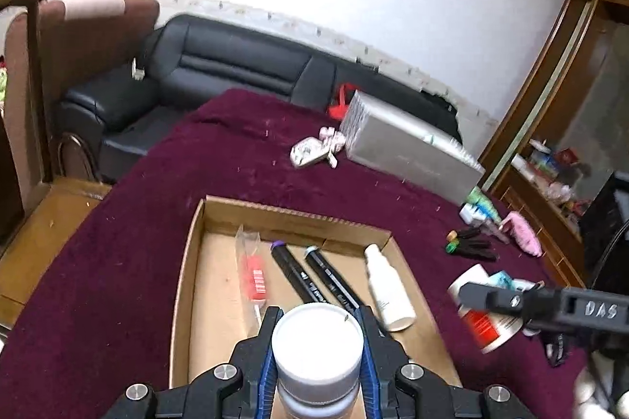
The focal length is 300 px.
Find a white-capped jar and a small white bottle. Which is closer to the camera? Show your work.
White-capped jar: pixel (317, 360), depth ≈ 8.7 cm
Small white bottle: pixel (388, 292), depth ≈ 26.1 cm
Compare the depths: 8.7 < 26.1
Closer: white-capped jar
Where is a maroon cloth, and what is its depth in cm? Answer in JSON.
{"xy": [121, 253], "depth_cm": 19.8}
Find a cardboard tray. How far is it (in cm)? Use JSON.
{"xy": [184, 281], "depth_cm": 17.6}
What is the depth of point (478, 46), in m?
1.244
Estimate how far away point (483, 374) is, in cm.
25.4
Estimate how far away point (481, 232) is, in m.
0.544
